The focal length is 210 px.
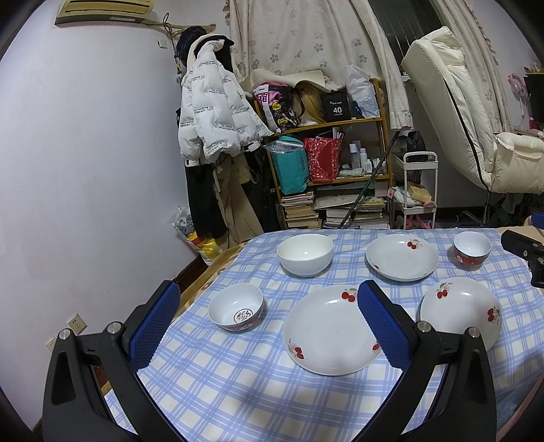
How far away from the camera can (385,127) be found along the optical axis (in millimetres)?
897

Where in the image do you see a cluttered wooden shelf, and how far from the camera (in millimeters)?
(351,180), 1092 millimeters

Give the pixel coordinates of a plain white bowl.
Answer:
(305, 254)

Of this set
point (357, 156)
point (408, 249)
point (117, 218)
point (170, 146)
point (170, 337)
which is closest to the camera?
point (170, 337)

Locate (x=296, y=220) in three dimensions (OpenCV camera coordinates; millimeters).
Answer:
(169, -6, 1288)

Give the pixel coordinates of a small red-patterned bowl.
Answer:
(235, 312)

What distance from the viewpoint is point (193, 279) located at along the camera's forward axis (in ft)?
4.40

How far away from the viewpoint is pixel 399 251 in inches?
18.24

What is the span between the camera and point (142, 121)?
1.02m

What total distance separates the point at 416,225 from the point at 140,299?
1733mm

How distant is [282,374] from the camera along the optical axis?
267mm

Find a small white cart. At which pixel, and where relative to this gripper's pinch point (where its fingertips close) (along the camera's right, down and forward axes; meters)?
(418, 190), offset (0.753, -0.188, 0.723)

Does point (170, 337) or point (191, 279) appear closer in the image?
point (170, 337)

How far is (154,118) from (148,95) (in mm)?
184

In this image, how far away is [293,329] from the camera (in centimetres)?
34.0

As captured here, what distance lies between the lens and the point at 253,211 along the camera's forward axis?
1260mm

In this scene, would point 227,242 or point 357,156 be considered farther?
point 227,242

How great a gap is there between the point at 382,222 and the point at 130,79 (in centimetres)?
183.0

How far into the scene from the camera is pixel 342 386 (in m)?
0.22

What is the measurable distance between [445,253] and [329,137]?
86.2 centimetres

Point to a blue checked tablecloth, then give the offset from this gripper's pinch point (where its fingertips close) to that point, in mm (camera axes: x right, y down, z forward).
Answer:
(218,381), offset (-85, 231, 136)

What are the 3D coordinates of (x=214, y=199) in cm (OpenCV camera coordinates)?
(-31.5, -12.6, 117.0)

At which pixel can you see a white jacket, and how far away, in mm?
(211, 116), 825 mm
